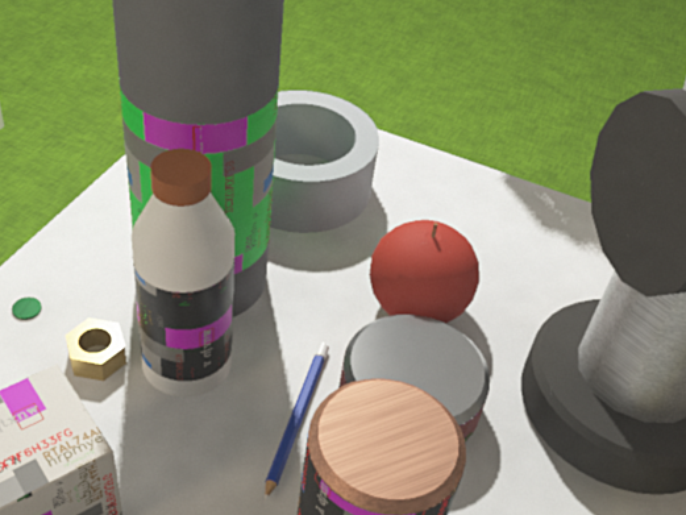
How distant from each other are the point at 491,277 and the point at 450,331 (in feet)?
0.331

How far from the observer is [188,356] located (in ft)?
1.591

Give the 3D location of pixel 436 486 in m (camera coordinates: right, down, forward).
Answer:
(0.037, 0.090, 0.346)

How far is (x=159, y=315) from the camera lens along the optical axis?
0.463 meters

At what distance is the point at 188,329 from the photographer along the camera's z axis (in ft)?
1.540

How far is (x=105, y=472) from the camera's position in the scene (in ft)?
1.333

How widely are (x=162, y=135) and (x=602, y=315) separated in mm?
257

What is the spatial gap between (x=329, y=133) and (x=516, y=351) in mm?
223

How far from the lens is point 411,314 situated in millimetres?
538

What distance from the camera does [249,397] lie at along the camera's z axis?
1.692 feet

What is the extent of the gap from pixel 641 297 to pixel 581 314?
0.328ft

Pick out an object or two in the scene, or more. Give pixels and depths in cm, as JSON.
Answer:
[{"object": "bottle", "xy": [183, 278], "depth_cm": 44.1}, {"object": "pencil", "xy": [295, 419], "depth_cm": 50.0}, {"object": "coin", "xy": [26, 308], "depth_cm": 54.3}]

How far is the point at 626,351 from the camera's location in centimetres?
47.0

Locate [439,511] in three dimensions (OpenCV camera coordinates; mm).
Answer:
(39, 102, 353)

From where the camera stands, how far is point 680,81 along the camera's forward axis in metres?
2.189
